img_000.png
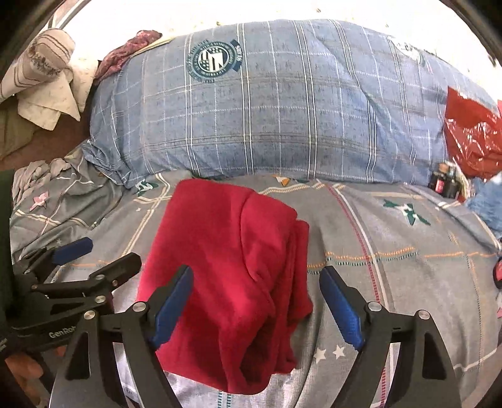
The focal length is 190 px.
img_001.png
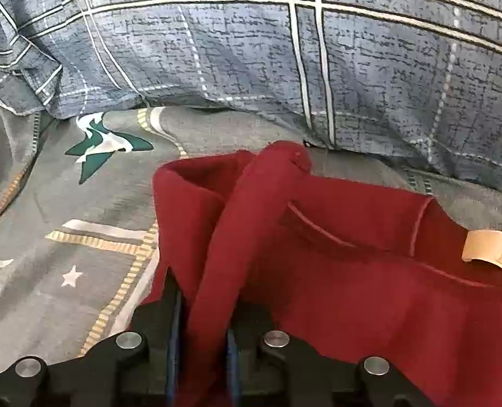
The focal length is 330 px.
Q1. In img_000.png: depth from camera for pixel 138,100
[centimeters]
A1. Close to 43.1 centimeters.

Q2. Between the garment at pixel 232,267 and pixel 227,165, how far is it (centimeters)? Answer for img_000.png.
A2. Estimated: 34.4 centimeters.

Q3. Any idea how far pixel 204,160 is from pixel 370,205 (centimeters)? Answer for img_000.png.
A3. My estimate is 40.5 centimeters.

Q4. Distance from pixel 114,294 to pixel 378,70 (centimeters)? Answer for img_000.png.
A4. Just about 75.6 centimeters.

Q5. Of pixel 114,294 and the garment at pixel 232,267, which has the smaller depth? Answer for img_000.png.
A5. That's the garment at pixel 232,267.

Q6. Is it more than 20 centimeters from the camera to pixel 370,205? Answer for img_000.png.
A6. yes

